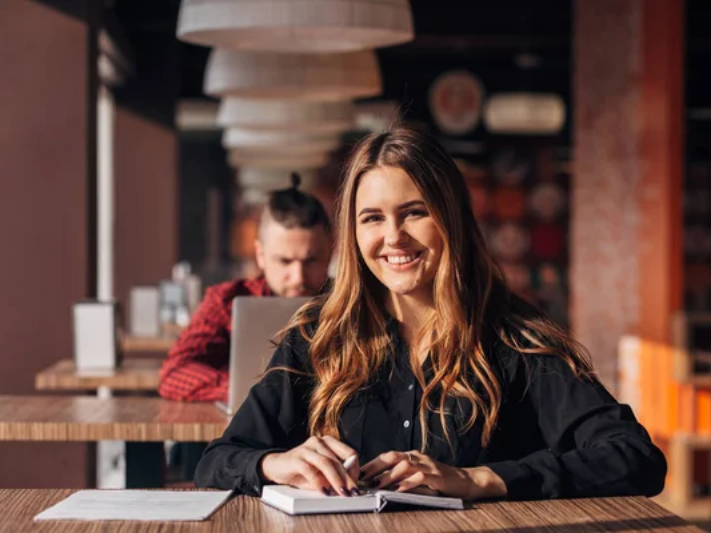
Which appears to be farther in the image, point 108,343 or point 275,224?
point 108,343

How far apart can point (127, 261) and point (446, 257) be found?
8.45 meters

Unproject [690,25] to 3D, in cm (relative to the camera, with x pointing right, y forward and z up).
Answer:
(348, 1370, 250)

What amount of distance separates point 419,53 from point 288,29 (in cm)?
1239

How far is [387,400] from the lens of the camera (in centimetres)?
267

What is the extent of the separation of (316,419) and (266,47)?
6.48ft

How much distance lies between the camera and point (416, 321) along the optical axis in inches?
109

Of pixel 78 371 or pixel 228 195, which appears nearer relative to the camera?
pixel 78 371

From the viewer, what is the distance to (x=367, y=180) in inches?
106

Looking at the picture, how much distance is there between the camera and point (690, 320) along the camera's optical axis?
810 cm

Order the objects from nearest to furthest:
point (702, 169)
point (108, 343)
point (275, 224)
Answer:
point (275, 224) < point (108, 343) < point (702, 169)

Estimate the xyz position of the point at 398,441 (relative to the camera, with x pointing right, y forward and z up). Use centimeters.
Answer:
(8, 263, -35)

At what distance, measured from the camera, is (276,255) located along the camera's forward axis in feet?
14.1

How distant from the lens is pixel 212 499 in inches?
93.6

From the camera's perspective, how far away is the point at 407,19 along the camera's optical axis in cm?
378

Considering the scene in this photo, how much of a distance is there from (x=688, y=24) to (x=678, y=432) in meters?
6.16

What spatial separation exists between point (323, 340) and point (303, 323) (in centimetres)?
8

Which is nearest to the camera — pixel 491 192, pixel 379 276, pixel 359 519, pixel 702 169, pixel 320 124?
pixel 359 519

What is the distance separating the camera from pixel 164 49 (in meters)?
11.4

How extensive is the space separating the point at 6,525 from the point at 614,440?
1119mm

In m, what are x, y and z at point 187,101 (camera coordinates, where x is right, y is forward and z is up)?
(-2.44, 19.17, 2.39)

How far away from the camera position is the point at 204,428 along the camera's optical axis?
3607 mm

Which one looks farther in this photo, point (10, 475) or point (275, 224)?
point (10, 475)
